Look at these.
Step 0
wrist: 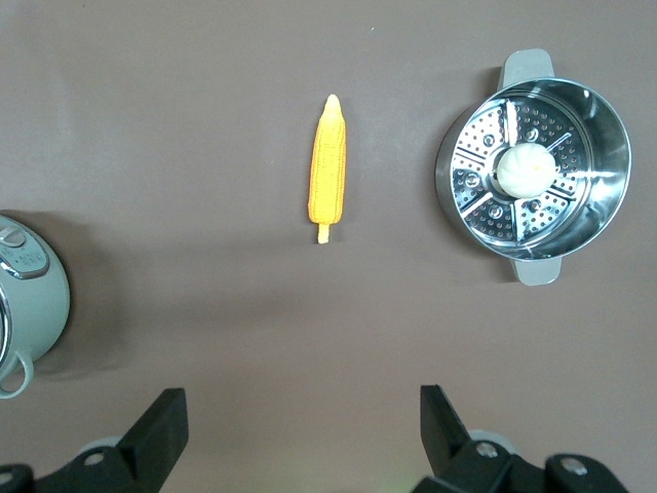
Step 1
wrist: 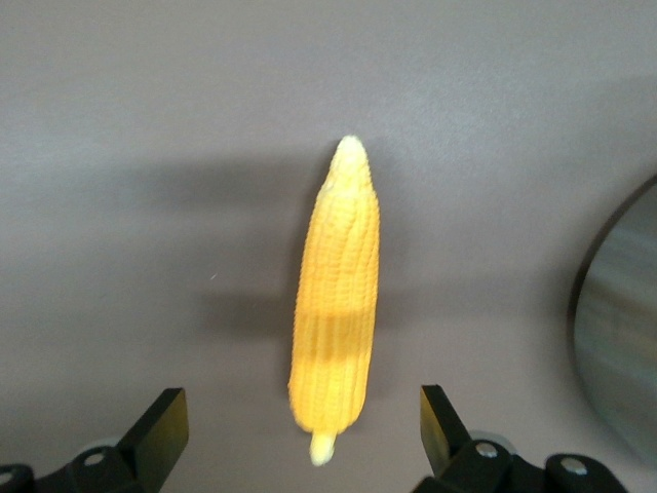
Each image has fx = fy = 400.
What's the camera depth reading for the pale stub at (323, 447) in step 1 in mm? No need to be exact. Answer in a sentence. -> I'd say 256 millimeters.
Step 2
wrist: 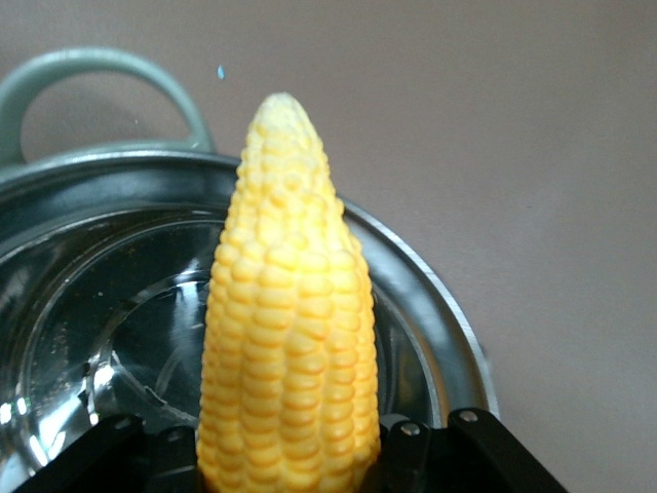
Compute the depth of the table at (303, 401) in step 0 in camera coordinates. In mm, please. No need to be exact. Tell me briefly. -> Roughly 654 millimeters.
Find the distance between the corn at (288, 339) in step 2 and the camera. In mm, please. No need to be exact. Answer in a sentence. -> I'd estimate 92 millimeters.
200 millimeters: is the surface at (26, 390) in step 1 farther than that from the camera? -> yes
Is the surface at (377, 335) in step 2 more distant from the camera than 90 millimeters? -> yes
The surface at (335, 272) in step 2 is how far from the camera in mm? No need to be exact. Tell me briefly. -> Maybe 96 millimeters.
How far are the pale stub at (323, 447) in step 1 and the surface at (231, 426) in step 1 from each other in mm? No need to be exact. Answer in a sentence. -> I'd say 78 millimeters.
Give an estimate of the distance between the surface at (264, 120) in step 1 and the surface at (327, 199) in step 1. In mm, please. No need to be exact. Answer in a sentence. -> I'd say 68 millimeters.
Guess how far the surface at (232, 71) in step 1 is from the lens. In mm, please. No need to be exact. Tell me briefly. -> Looks like 236 millimeters.
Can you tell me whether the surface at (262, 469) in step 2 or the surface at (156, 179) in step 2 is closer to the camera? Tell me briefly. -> Should be the surface at (262, 469) in step 2.
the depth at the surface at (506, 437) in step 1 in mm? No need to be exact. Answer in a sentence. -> The camera is 289 millimeters from the surface at (506, 437) in step 1.
